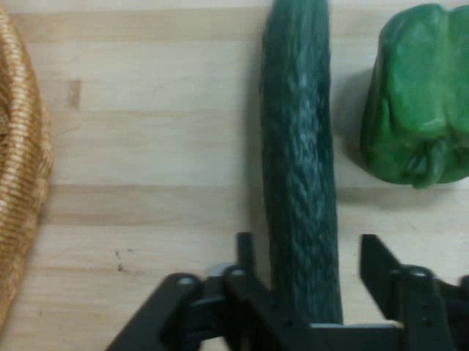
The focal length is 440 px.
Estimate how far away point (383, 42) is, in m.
0.211
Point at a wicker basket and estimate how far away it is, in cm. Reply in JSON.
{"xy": [18, 183], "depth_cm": 19.7}
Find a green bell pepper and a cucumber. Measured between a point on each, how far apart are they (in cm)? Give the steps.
Green bell pepper: pixel (421, 102), depth: about 19.2 cm
Cucumber: pixel (297, 145), depth: about 20.1 cm
Gap in the image plane: about 5.4 cm
Depth gap = 20.1 - 19.2 = 0.9 cm
Distance = sqrt(gap in the image plane^2 + depth gap^2) = sqrt(5.4^2 + 0.9^2) = 5.5 cm
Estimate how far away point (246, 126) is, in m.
0.266
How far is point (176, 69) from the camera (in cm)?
27.8
